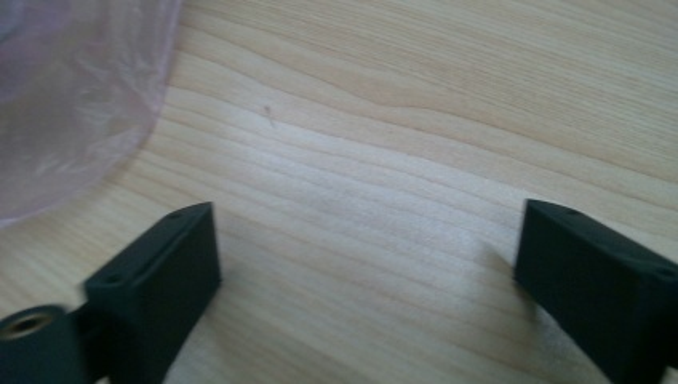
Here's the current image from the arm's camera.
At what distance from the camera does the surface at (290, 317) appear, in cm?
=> 9.5 cm from the camera.
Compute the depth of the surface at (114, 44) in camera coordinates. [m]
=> About 0.147 m.
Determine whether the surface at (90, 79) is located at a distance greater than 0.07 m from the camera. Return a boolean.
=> true
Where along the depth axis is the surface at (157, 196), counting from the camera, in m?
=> I'd estimate 0.112 m.
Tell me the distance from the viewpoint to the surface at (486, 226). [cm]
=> Its depth is about 10.7 cm.
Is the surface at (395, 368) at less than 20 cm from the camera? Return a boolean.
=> true
